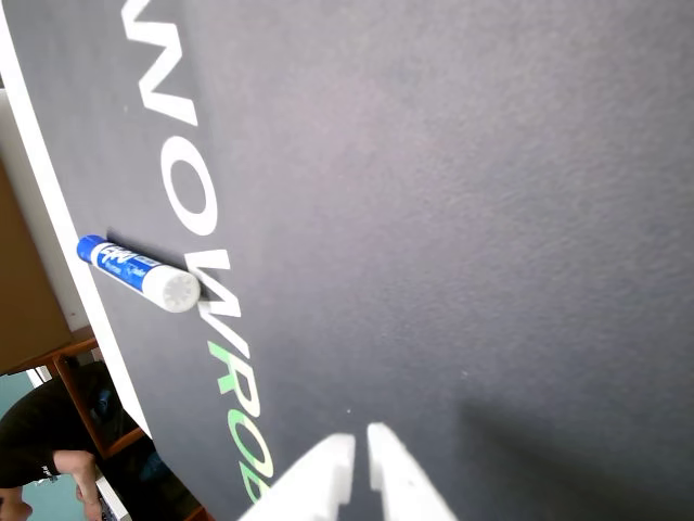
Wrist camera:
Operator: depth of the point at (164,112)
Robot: 14 cm
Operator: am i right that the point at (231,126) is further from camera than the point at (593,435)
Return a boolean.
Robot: true
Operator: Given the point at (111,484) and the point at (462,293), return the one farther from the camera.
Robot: the point at (111,484)
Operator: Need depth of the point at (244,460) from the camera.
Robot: 22 cm
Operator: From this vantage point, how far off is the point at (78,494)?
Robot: 140 cm
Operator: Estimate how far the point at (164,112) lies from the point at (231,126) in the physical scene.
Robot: 4 cm
